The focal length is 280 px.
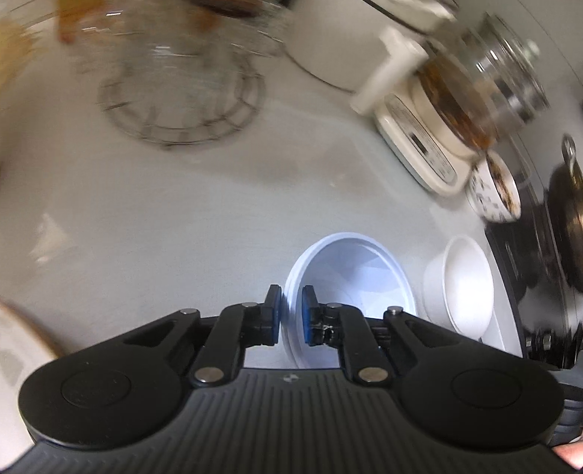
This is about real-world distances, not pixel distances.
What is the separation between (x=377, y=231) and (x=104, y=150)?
0.891 feet

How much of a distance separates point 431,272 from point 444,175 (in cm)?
13.3

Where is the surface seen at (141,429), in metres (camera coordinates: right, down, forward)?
(-0.029, 0.038, 0.038)

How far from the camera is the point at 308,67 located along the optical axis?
304mm

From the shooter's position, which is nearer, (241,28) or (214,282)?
(241,28)

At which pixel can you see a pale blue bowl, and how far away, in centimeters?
(351,269), 20.1 centimeters

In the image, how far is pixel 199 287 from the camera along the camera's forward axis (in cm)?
19.5

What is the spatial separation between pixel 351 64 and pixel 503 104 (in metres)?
0.199

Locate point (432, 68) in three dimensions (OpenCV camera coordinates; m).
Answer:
(0.193, -0.226, 0.291)

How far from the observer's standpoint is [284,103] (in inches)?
11.04

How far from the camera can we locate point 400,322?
0.089 m

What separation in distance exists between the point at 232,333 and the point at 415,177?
0.315m

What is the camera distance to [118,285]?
6.66 inches

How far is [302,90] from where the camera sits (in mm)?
297

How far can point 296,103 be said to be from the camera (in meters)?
0.287

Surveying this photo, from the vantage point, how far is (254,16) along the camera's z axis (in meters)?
0.120

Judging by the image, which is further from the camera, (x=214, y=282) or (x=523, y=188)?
(x=523, y=188)

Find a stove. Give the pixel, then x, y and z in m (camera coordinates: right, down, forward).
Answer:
(527, 257), at (0.507, 0.051, 0.439)

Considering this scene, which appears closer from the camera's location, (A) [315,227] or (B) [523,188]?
(A) [315,227]
